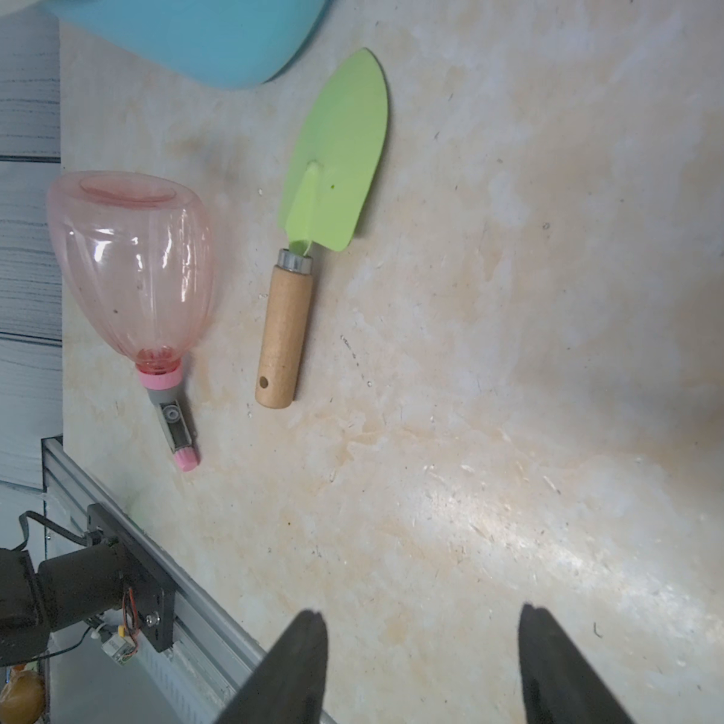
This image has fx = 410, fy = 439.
To aim at the green trowel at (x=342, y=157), where should the TCP go, across and up or down?
A) left: 4 centimeters, down: 9 centimeters B) right: 4 centimeters, up: 9 centimeters C) right: 4 centimeters, down: 9 centimeters D) left: 4 centimeters, up: 9 centimeters

D) left: 4 centimeters, up: 9 centimeters

Project the fingertip-to-pink spray bottle vector onto the approach axis: how long is it?
A) 28 centimeters B) 12 centimeters C) 43 centimeters D) 18 centimeters

D) 18 centimeters

Where does the pink spray bottle sit, left or right, with respect to the gripper?
A) right B) left

B) left

Report the depth value at the green trowel.
A) 13 centimeters B) 8 centimeters C) 21 centimeters D) 34 centimeters

C) 21 centimeters

